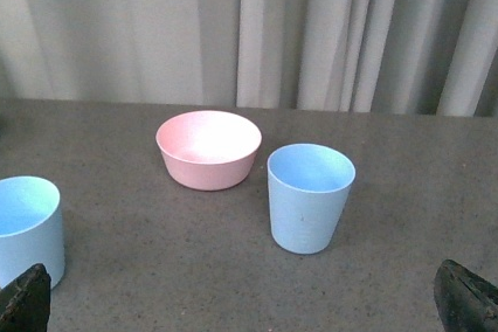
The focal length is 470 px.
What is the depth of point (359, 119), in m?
0.673
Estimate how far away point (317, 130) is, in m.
0.646
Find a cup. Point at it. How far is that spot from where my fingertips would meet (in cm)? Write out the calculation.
Where the fingertips would meet: pixel (239, 274), depth ≈ 10.0 cm
Cup: pixel (310, 177), depth ≈ 46.0 cm
Forward = object depth − fingertip depth = 46.0 − 10.0 = 36.0 cm
Right of the fingertips ≈ 9.9 cm
Down from the fingertips ≈ -1.6 cm
Total distance = √(forward² + right² + down²) = √(36.0² + 9.9² + (-1.6)²) = 37.4 cm
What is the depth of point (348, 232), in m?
0.468
